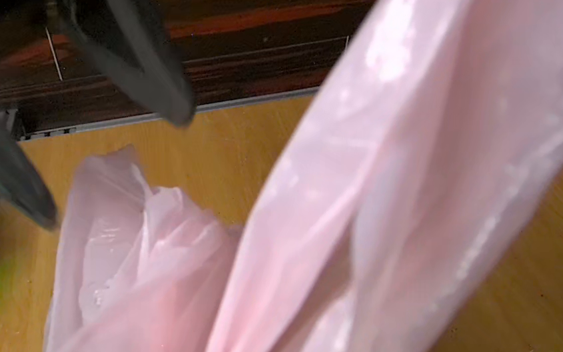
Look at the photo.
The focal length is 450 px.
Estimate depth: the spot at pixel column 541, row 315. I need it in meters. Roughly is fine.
0.46 m.
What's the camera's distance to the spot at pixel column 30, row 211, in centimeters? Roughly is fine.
10 cm.
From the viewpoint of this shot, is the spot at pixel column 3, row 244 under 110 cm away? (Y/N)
Y.
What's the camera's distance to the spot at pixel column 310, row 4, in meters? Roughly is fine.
0.70 m.
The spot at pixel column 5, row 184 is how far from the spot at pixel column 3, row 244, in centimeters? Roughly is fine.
45 cm.
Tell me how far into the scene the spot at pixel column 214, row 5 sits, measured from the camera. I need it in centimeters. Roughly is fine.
64 cm.
